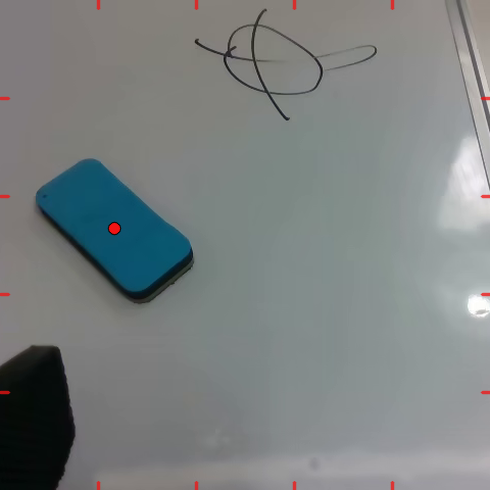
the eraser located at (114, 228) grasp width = 5 cm
